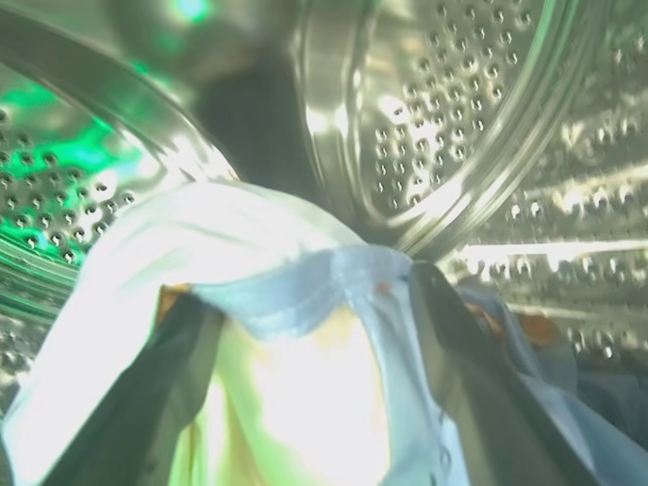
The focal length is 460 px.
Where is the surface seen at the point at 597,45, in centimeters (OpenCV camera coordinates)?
(17.3, -12.4, 27.6)

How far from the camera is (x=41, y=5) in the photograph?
241 mm

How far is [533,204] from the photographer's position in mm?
322

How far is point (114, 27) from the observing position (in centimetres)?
25.4

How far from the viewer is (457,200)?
360mm

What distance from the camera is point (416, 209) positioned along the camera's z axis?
1.203 ft

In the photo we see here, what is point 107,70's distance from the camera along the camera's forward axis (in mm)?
272

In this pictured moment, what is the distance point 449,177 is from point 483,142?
0.037 meters

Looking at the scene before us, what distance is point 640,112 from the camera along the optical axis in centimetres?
26.0

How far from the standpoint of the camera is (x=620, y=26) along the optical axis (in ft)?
0.861

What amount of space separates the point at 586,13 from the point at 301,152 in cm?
20.4

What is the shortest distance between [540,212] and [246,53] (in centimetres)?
22.2

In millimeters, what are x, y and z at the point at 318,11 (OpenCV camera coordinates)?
(-3, -141, 269)

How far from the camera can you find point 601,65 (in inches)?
10.92

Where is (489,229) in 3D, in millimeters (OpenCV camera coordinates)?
(125, -10, 349)

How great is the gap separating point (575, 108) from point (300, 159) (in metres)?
0.189

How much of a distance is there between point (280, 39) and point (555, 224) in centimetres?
21.3
